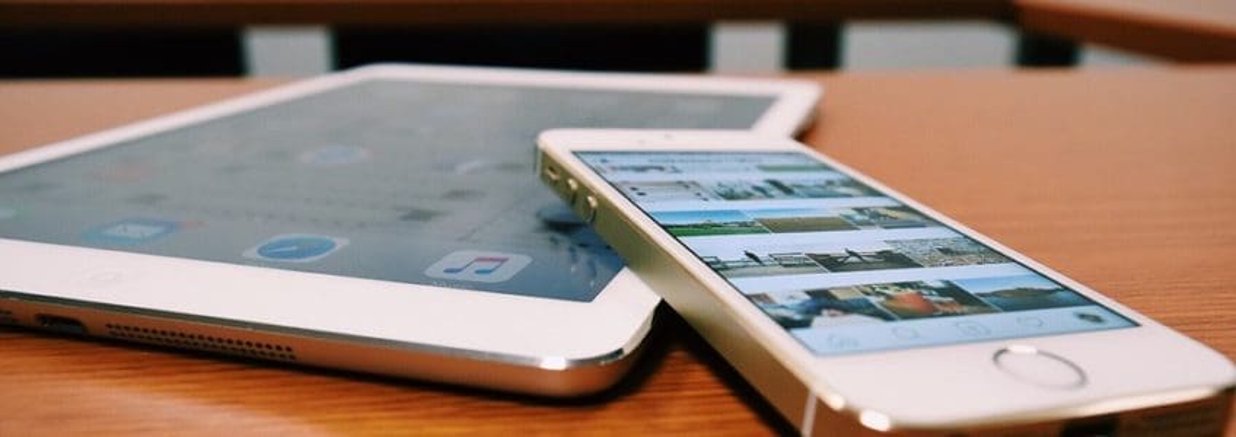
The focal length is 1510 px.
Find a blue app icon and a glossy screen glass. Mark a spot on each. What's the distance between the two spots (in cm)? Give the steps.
Blue app icon: pixel (296, 248), depth ~ 22.3 cm
Glossy screen glass: pixel (843, 252), depth ~ 21.1 cm
Difference in the image plane ~ 7.9 cm
Depth difference = 22.3 - 21.1 = 1.2 cm
Total distance = sqrt(difference in the image plane**2 + depth difference**2) = sqrt(7.9**2 + 1.2**2) = 8.0 cm
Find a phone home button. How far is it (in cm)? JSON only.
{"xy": [1039, 367], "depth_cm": 17.6}
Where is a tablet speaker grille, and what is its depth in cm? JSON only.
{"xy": [203, 343], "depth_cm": 19.7}
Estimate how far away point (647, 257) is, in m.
0.208
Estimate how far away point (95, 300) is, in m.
0.199
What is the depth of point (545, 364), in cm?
18.6
